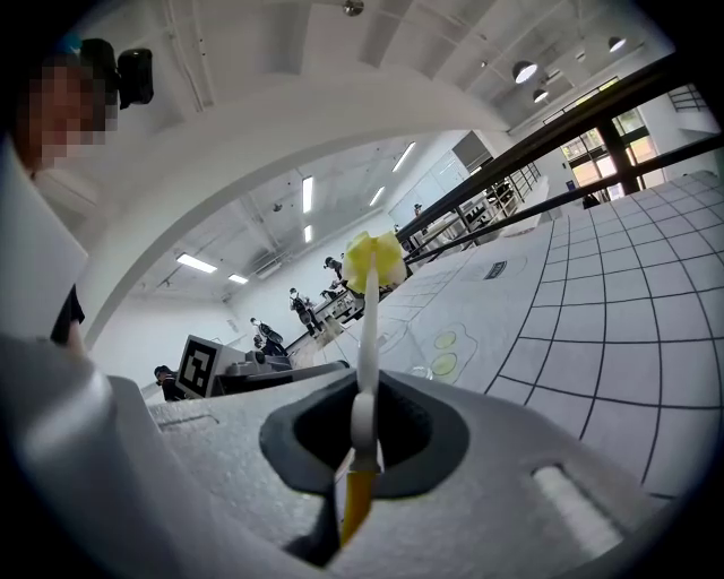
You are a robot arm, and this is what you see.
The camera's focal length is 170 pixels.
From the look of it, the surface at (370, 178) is 432 cm from the camera.
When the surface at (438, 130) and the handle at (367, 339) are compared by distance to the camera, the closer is the handle at (367, 339).
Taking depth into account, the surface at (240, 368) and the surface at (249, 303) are 559 cm apart.
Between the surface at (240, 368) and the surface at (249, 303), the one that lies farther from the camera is the surface at (249, 303).
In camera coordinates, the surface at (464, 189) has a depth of 61 cm.
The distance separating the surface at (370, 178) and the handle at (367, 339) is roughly 517 cm.
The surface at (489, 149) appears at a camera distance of 307 cm.
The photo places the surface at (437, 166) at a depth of 418 cm.
